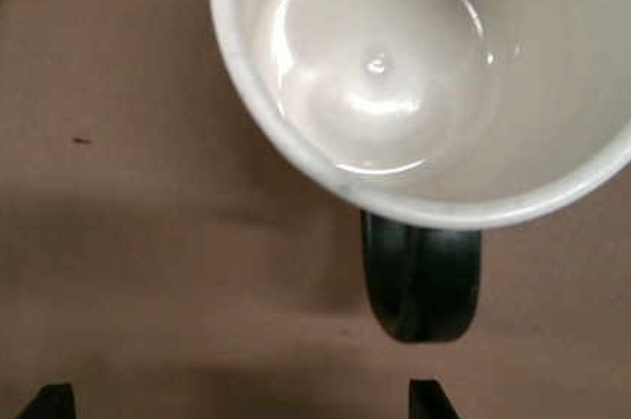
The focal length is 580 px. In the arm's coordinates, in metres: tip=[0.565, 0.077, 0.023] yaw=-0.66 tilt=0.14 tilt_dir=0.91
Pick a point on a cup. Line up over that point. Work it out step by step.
Cup: pixel (460, 11)
Going straight down, the gripper lands at: (247, 366)
Gap right in the image ≈ 0.070 m
Gap up in the image ≈ 0.115 m
Image right, in the arm's axes = (cos(yaw), sin(yaw)) = (cos(-0.66), sin(-0.66)) = (0.790, -0.613)
Image up, in the arm's axes = (-sin(yaw), cos(yaw)) = (0.613, 0.790)
Move = gap right × image right + gap up × image up = 0.070 × (0.790, -0.613) + 0.115 × (0.613, 0.790) = (0.126, 0.048) m
New position = tip + move = (0.565, 0.077) + (0.126, 0.048) = (0.691, 0.125) m
Distance to move = √(0.126² + 0.048²) = 0.135 m
Lined up before moving (within 0.02 m)? 0.135 ≥ 0.02, so no
